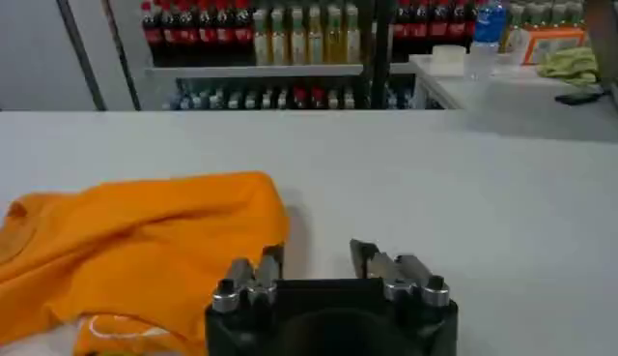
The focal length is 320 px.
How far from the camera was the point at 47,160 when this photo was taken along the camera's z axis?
48.1 centimetres

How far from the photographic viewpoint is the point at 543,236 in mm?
311

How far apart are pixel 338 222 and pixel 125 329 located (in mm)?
205

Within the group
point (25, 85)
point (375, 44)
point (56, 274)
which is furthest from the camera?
point (25, 85)

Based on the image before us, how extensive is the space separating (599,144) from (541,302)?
1.251ft

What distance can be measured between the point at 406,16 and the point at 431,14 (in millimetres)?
98

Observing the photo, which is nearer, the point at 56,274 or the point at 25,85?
the point at 56,274

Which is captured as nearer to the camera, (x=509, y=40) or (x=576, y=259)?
(x=576, y=259)

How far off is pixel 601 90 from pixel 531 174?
1.682 feet

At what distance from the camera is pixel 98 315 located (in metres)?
0.237

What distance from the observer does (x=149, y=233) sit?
0.301 metres

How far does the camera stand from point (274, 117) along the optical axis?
607 millimetres

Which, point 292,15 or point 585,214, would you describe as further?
point 292,15

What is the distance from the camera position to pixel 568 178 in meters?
0.402

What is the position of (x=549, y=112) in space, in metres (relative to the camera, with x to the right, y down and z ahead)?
(0.454, -0.136, 0.605)

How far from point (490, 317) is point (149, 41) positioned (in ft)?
4.768

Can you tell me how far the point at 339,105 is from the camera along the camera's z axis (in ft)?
4.560

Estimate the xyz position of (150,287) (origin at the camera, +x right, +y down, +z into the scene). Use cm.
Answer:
(-13.1, 8.3, 25.6)

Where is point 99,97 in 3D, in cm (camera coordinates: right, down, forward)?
(-132.3, -53.8, 196.7)

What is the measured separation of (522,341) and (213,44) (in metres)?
1.350

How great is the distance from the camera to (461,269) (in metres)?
0.278

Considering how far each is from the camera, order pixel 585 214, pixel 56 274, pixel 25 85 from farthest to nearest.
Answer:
pixel 25 85 > pixel 585 214 > pixel 56 274

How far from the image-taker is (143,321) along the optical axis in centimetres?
23.4
